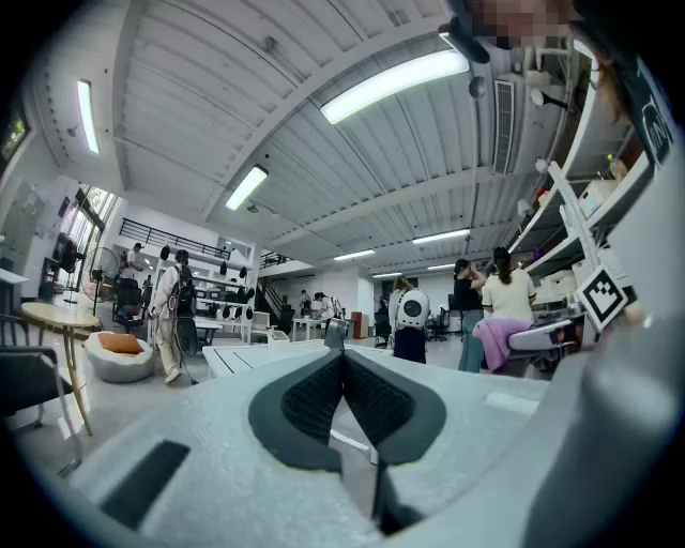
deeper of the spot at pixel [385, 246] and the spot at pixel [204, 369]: The spot at pixel [385, 246].
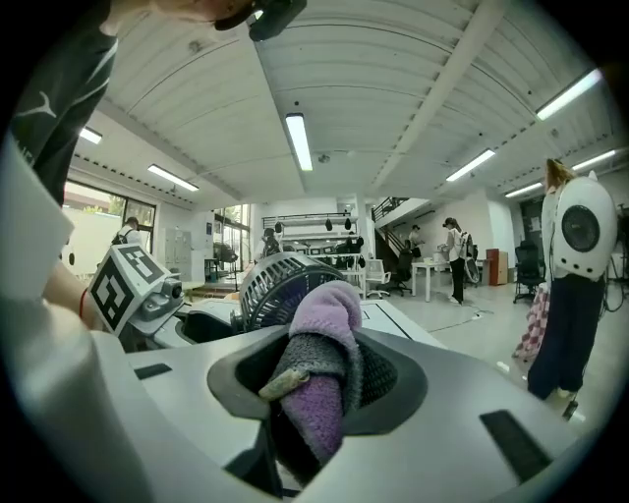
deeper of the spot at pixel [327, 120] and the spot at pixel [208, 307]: The spot at pixel [327, 120].
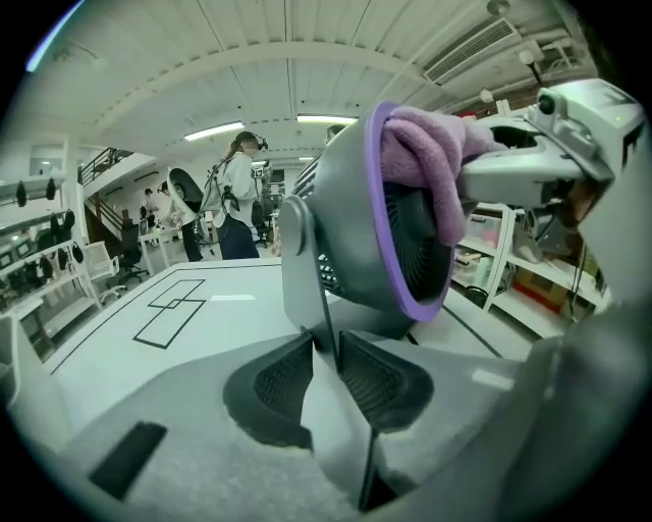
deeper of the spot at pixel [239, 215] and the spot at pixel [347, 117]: The spot at pixel [347, 117].
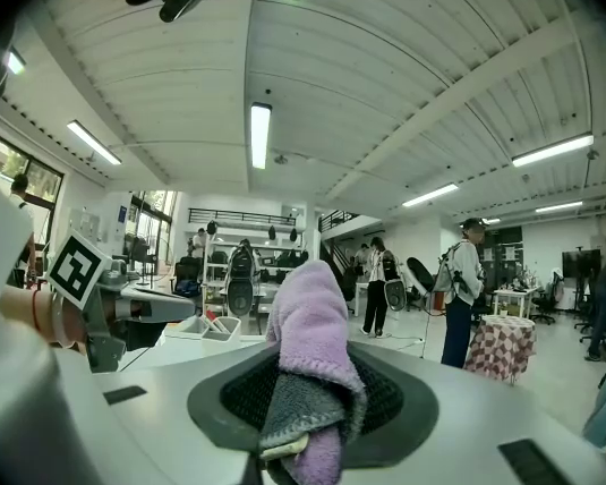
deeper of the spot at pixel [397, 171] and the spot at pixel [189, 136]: The spot at pixel [397, 171].
